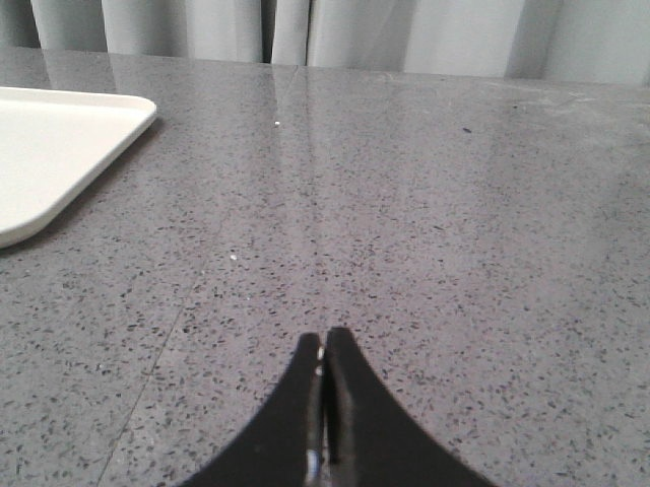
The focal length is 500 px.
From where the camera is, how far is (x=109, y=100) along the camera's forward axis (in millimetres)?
417

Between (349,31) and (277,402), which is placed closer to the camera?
(277,402)

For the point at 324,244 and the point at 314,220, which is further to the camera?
the point at 314,220

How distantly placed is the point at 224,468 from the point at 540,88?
583 millimetres

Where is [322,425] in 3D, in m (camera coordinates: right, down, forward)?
(0.000, 0.031, 0.080)

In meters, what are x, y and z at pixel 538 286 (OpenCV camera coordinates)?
(0.106, 0.027, 0.245)

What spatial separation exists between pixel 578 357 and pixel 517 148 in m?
0.233

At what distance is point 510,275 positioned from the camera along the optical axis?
0.252 meters

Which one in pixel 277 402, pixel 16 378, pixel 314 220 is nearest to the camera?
pixel 277 402

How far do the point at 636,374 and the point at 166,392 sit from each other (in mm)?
181

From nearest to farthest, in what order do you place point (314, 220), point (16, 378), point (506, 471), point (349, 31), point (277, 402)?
point (277, 402) < point (506, 471) < point (16, 378) < point (314, 220) < point (349, 31)

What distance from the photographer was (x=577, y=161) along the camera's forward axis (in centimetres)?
38.2

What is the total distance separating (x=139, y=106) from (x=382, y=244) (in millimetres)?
257

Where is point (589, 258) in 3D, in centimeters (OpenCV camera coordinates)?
(14.2, 1.4, 26.8)

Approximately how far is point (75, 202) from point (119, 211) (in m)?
0.029

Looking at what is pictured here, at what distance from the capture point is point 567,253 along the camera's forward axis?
271 millimetres

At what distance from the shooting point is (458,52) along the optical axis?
600 mm

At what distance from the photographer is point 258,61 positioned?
0.609 m

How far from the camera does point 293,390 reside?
0.281 ft

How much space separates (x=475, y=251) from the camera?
0.269 metres

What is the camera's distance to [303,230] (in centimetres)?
28.0
